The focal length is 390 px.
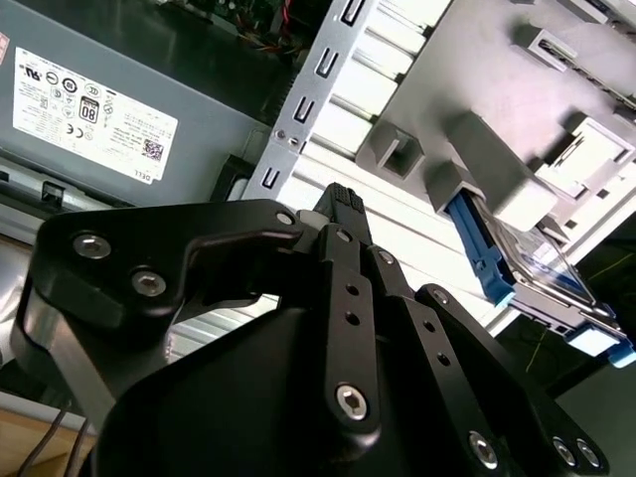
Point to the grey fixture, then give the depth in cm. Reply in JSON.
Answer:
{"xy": [497, 108], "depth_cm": 33.1}

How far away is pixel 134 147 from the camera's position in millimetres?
203

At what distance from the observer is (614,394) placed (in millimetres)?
1578

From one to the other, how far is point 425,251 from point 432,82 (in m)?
0.177

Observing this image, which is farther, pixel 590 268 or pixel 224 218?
pixel 590 268

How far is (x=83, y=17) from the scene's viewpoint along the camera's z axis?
19.0 centimetres

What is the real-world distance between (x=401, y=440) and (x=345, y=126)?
0.313 m

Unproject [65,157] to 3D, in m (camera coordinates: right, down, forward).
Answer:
(-0.134, -0.042, 0.208)

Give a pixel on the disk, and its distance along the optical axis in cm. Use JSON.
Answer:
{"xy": [533, 266], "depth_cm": 27.3}

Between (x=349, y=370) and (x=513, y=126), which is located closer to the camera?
(x=349, y=370)

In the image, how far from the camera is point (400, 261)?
0.432m

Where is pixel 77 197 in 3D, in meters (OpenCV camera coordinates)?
(-0.130, -0.021, 0.211)

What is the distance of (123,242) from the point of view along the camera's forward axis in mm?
78

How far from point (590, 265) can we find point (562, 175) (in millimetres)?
1307

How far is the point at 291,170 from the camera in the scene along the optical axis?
0.625 ft

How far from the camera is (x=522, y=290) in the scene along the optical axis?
24.7cm

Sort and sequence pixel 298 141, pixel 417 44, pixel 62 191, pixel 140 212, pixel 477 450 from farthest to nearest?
pixel 417 44 > pixel 62 191 > pixel 298 141 > pixel 140 212 > pixel 477 450

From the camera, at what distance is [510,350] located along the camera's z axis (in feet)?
5.407

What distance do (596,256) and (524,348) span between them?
19.40 inches
